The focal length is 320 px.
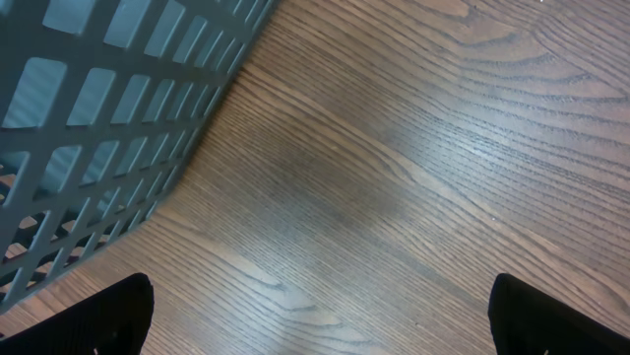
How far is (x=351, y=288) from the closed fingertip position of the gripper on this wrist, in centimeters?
21.5

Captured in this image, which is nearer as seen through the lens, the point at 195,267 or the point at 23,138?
the point at 23,138

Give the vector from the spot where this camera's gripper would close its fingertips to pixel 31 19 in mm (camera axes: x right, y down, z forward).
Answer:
(-88, -83, 4)

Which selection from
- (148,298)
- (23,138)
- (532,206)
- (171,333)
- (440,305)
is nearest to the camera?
(148,298)

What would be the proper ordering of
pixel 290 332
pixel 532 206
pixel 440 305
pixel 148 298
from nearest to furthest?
pixel 148 298 < pixel 532 206 < pixel 440 305 < pixel 290 332

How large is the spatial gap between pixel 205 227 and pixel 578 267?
32.9 cm

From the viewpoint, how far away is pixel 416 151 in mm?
267

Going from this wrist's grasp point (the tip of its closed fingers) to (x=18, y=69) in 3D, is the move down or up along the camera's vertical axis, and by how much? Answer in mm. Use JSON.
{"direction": "up", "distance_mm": 70}

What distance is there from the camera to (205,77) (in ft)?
0.76

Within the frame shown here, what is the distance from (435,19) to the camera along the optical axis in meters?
0.25

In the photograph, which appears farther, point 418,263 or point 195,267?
point 195,267

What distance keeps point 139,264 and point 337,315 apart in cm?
21.0

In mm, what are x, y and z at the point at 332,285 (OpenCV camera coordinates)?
(15, 100, 299)

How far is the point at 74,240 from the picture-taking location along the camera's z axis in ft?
0.64

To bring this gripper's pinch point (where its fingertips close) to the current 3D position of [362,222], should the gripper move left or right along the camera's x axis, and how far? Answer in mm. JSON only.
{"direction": "right", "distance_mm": 42}

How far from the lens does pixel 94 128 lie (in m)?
0.15

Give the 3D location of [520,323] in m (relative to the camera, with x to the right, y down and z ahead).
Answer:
(0.048, 0.034, 0.075)

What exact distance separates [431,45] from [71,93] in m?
0.24

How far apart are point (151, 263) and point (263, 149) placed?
0.566 ft

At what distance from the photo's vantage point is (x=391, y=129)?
0.27 metres

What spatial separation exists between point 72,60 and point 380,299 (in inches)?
10.94

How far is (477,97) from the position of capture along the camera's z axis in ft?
0.83

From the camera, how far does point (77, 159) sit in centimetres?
15.5

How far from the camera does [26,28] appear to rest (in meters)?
0.10

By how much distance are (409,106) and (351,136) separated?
0.05 meters

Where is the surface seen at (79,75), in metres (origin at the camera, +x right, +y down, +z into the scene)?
(-0.095, -0.041, 0.127)

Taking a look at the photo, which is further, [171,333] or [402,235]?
[171,333]
